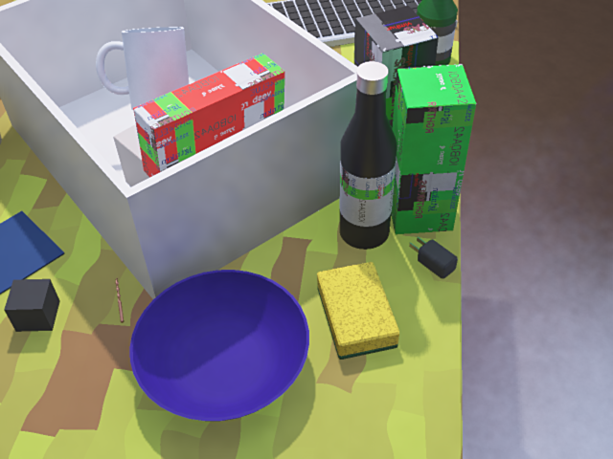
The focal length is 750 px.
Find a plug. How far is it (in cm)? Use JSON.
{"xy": [436, 257], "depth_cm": 83.1}
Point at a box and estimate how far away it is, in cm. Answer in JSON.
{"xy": [430, 146], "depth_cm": 78.7}
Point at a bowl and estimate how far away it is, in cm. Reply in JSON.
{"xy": [219, 345], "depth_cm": 78.4}
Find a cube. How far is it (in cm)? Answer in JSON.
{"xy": [32, 305], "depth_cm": 78.0}
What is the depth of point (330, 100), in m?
0.807
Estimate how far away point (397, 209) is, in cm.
85.9
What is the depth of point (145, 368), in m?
0.739
